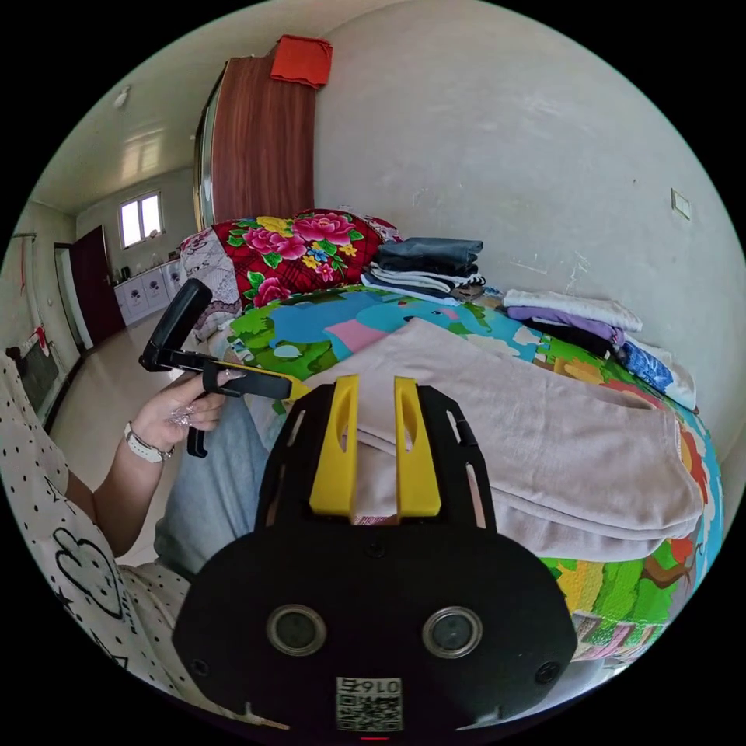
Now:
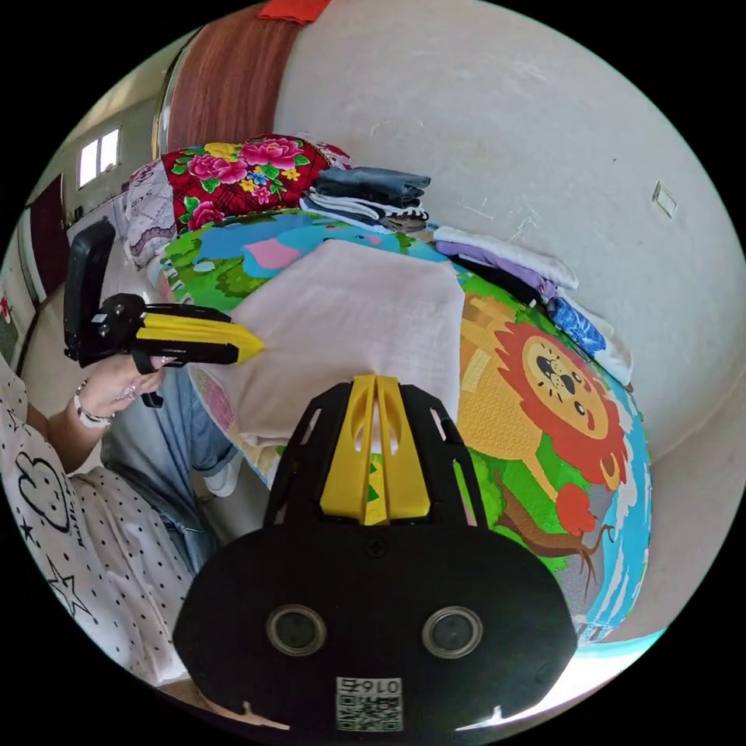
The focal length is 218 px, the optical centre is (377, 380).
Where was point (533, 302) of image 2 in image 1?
[607, 354]
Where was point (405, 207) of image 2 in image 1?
[468, 276]
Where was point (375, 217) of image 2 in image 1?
[446, 289]
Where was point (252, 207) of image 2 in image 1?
[317, 284]
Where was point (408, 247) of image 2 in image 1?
[483, 318]
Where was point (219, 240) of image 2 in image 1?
[292, 320]
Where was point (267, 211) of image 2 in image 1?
[332, 289]
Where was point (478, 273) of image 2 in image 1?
[554, 335]
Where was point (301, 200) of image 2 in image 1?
[362, 276]
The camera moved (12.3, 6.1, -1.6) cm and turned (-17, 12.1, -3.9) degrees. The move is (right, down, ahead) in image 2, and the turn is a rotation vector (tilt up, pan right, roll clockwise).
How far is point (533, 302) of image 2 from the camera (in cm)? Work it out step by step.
Match in image 1: (607, 354)
Lens distortion: too large to triangulate
Depth ≈ 54.9 cm
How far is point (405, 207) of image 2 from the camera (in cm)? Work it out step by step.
Match in image 1: (468, 276)
Lens distortion: too large to triangulate
Depth ≈ 64.0 cm
